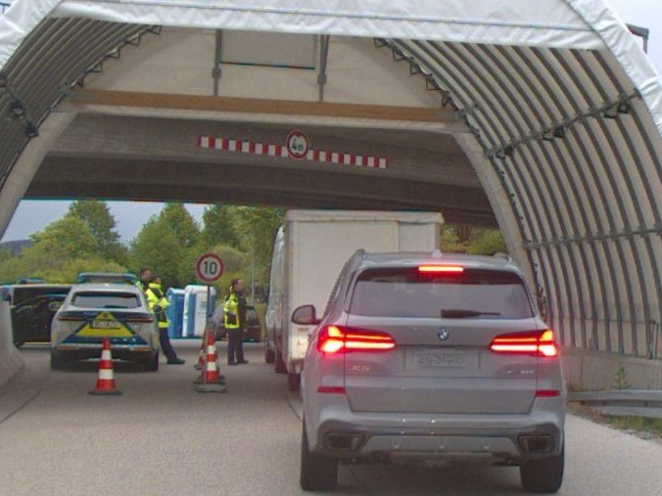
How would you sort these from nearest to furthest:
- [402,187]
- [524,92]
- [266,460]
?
1. [266,460]
2. [524,92]
3. [402,187]

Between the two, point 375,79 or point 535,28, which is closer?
point 535,28

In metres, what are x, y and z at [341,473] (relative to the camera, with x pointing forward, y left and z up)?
(11.74, -0.08, -1.60)

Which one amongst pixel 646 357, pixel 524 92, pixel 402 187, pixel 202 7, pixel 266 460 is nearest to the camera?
pixel 266 460

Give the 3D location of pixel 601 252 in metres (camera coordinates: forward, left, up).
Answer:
(25.18, -4.35, -0.07)

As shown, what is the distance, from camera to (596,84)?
71.3 ft

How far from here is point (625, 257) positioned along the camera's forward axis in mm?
23844

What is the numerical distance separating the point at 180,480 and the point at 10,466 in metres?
1.81

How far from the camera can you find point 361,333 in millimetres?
11152

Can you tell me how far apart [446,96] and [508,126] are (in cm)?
246

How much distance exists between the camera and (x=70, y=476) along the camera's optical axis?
12716mm

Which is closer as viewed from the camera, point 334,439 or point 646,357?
point 334,439

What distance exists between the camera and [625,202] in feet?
75.8

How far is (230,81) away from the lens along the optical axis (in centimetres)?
2897

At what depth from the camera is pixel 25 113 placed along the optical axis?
23.8m

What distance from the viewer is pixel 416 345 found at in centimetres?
1106

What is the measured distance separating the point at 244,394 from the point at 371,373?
1174cm

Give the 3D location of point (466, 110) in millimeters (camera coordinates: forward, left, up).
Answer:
(28941, -2490, 2411)

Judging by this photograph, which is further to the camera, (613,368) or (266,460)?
(613,368)

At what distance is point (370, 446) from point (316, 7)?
902 centimetres

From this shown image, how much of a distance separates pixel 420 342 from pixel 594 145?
13.0 metres

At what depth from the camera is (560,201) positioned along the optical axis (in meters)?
26.5

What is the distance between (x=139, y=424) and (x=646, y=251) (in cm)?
885
